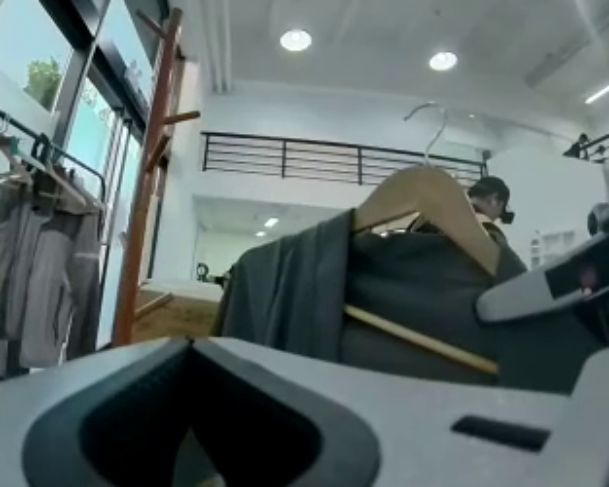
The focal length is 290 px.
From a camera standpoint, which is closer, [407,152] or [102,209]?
[102,209]

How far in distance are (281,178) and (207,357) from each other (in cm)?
525.1

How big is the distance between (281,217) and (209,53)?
3204 mm

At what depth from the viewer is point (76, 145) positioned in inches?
58.60

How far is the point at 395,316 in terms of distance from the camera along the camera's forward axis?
10.81 inches

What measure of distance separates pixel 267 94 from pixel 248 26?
1377mm

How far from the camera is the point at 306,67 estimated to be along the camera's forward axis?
518.4 cm

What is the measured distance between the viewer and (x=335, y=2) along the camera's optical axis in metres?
3.864

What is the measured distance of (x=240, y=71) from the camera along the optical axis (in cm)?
505.7

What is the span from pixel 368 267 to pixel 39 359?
1255mm

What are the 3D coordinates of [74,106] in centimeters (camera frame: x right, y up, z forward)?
(-132.9, 82.5, 126.2)

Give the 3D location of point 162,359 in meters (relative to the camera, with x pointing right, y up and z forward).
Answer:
(-0.042, -0.039, 0.085)

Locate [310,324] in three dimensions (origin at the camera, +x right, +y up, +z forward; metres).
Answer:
(0.007, -0.074, 0.281)

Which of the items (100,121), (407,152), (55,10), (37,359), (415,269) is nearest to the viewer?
(415,269)

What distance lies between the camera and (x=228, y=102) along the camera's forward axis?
5099 mm

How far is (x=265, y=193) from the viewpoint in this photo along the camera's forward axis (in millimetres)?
5111

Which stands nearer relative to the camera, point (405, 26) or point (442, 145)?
point (405, 26)

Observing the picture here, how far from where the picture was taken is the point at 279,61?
5.010m

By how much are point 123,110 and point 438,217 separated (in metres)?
2.682

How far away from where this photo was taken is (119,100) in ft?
6.370

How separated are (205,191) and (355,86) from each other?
3.509 m

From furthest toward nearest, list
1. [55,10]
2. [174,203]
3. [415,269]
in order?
[174,203], [55,10], [415,269]

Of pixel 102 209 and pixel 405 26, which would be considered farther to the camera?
pixel 405 26
